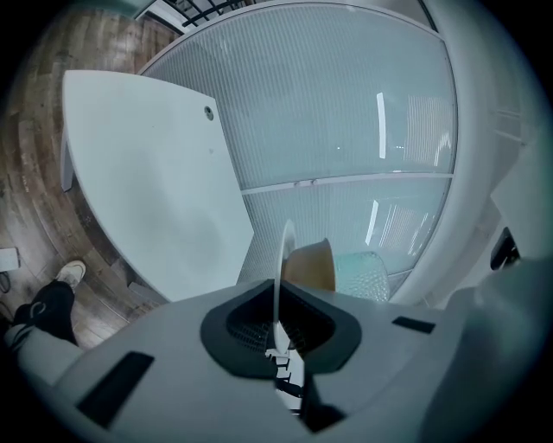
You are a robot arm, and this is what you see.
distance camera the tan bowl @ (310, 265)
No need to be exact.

11cm

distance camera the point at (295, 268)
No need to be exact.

11cm

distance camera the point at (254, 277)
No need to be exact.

124cm

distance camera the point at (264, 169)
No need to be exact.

70cm

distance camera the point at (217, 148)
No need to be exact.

49cm

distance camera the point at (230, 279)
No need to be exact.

51cm

